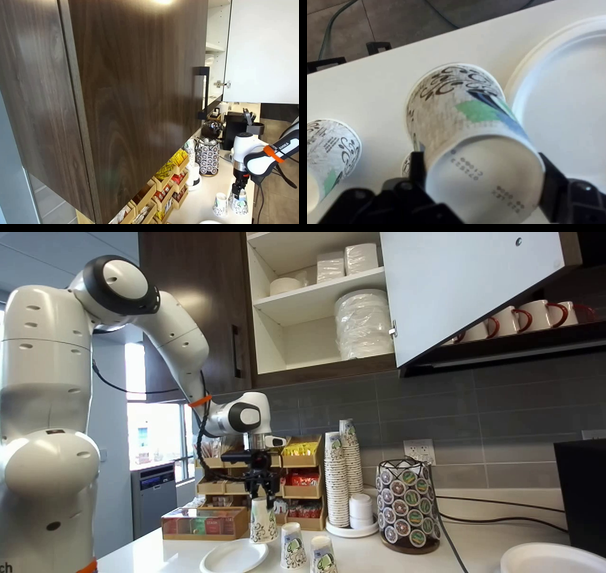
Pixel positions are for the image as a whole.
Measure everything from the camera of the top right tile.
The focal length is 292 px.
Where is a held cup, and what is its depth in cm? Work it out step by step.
Position in the image: (483, 193)
Edge pixels: (426, 176), (519, 123)
Apparent span = sqrt((519 - 426)^2 + (176 - 123)^2) = 107 px
Physical span: about 5.6 cm
Depth = focal length * physical span / apparent span = 292 * 5.6 / 107 = 15.3 cm
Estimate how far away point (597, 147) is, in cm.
37.4
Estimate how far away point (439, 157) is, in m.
0.14
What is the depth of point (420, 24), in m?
1.13
